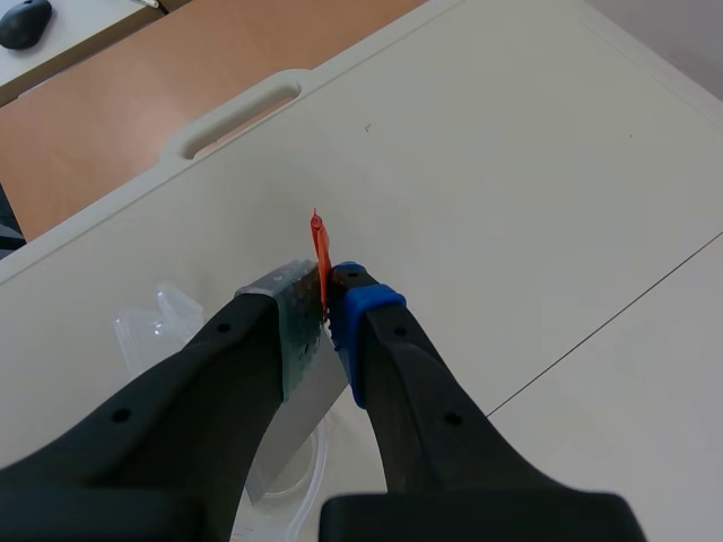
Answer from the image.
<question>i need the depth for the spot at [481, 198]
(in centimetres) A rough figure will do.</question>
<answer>about 29 cm</answer>
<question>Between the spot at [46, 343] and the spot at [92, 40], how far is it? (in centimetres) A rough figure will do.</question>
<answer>about 60 cm</answer>
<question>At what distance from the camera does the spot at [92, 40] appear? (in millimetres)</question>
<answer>about 674 mm</answer>
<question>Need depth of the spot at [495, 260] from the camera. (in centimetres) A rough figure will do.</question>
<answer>about 28 cm</answer>
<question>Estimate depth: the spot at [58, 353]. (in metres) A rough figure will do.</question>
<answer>about 0.28 m</answer>
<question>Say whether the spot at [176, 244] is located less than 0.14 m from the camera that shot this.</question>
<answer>no</answer>
